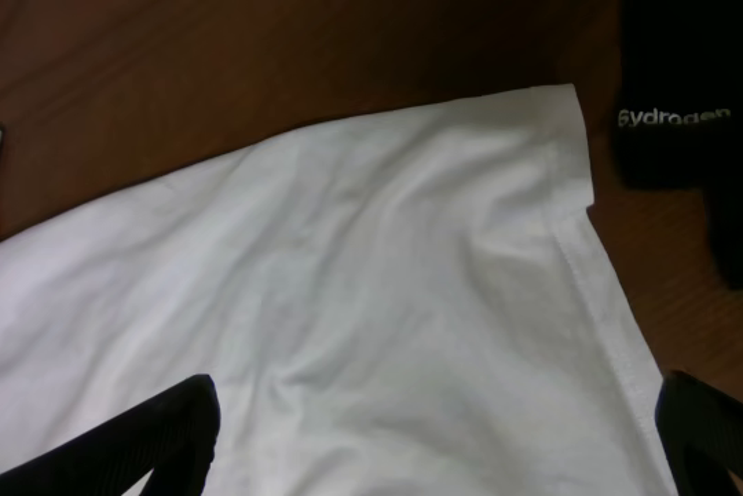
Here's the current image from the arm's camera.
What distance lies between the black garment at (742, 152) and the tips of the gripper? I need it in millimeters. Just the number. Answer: 193
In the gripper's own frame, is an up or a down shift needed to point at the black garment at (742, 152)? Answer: up
